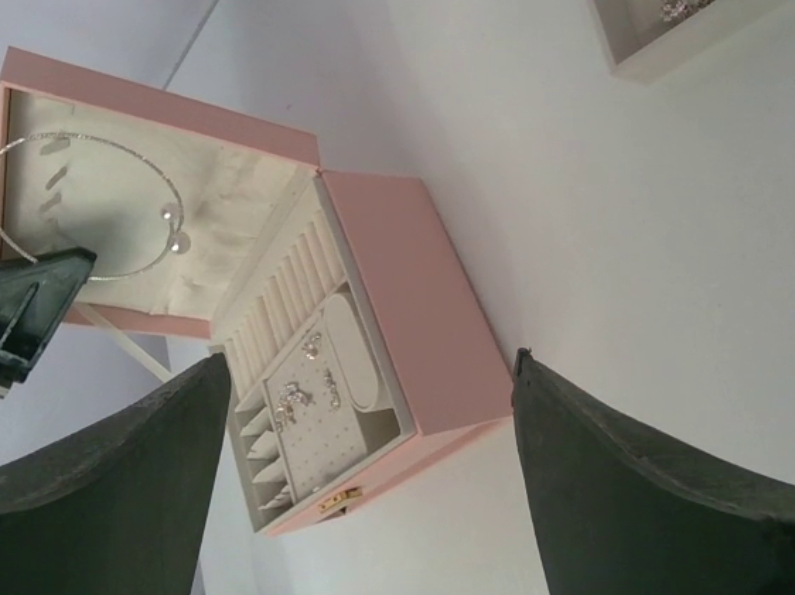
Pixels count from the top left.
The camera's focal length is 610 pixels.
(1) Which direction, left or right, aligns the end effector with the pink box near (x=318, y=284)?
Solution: Should be left.
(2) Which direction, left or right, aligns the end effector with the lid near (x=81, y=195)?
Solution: Should be left.
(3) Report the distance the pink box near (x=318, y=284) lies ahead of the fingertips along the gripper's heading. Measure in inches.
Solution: About 6.9 in.
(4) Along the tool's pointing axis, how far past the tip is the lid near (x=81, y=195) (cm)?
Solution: I'd say 20.7 cm.
